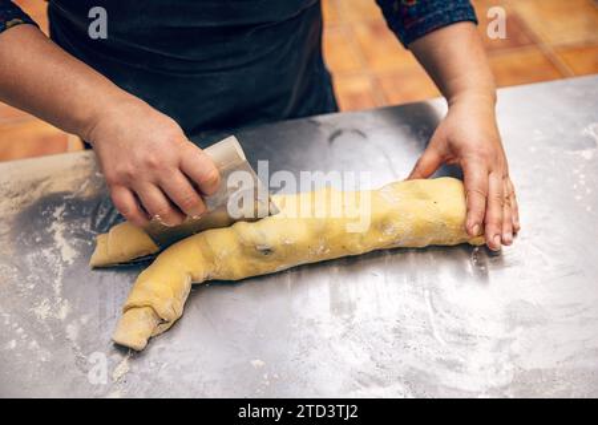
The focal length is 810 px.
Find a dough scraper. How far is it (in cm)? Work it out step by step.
Location: (225, 199)
Edge pixels: (161, 247), (254, 171)
Apparent span = sqrt((254 - 161)^2 + (247 - 171)^2) = 120 px
Physical span ≈ 13.2 cm
Distance from the camera = focal length * physical span / apparent span = 810 * 13.2 / 120 = 89.1 cm
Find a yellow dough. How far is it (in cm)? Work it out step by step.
Location: (290, 245)
Edge pixels: (130, 292), (463, 191)
Apparent span = sqrt((463 - 130)^2 + (292 - 191)^2) = 348 px
Physical span ≈ 39.0 cm
Distance from the camera = focal length * physical span / apparent span = 810 * 39.0 / 348 = 90.8 cm
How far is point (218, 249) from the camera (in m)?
0.905
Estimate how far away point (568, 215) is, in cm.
95.7
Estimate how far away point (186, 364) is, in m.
0.861
